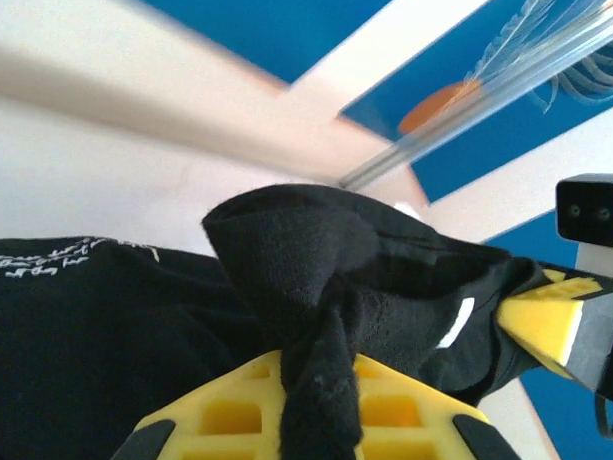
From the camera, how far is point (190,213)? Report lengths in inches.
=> 16.8 in.
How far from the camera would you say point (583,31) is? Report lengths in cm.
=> 63.8 cm.
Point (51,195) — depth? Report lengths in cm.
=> 31.1 cm.
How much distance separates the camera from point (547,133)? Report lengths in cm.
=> 69.0 cm.
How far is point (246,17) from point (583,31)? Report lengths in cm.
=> 59.8 cm.
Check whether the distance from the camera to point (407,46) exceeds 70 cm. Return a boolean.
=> False
